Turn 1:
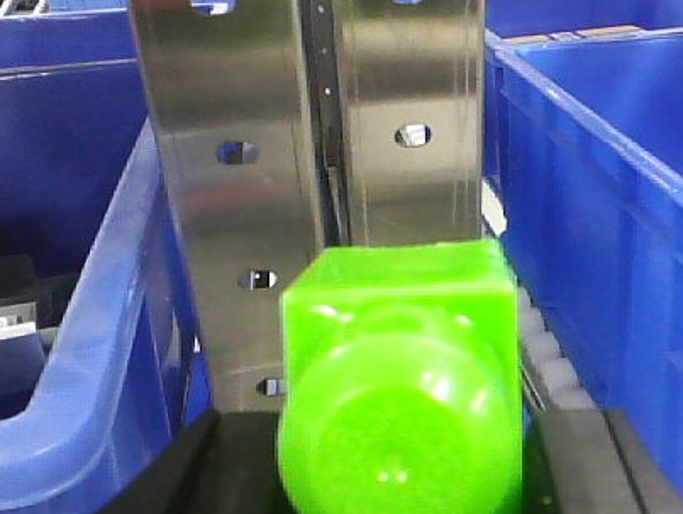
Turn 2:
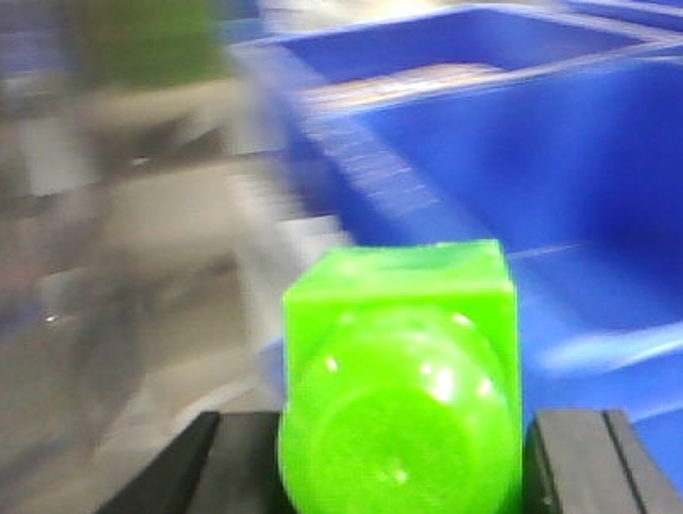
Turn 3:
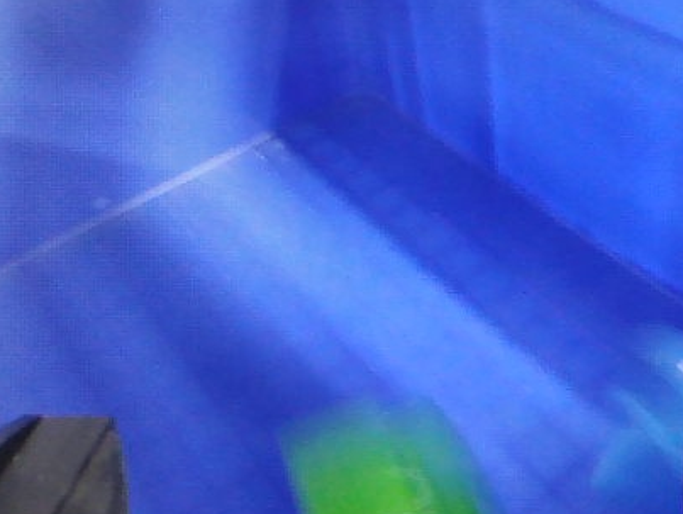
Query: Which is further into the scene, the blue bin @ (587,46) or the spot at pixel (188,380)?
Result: The spot at pixel (188,380)
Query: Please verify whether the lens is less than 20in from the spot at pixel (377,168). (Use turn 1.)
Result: Yes
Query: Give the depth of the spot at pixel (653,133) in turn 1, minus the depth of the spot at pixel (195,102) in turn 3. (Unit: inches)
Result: 8.4in
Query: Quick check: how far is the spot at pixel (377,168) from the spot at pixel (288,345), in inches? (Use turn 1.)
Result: Around 7.3in
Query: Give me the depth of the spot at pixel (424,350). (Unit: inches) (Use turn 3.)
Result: Around 14.3in
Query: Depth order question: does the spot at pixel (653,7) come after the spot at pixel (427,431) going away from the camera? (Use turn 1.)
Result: Yes
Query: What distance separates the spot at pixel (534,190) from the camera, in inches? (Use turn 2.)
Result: Around 28.0in
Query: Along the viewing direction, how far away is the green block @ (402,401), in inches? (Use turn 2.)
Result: Around 3.5in
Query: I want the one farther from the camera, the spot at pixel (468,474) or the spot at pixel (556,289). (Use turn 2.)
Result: The spot at pixel (556,289)
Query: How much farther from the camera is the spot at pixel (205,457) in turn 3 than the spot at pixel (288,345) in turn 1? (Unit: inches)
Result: 9.7in
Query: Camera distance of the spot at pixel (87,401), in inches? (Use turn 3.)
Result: Around 15.0in
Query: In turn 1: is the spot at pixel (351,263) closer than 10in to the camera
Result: Yes
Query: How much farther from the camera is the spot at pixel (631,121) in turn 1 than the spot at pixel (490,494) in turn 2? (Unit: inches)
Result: 22.9in
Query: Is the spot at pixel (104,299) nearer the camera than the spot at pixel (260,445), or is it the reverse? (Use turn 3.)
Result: The spot at pixel (260,445)
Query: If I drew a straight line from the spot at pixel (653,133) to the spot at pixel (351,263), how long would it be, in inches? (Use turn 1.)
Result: Around 24.9in
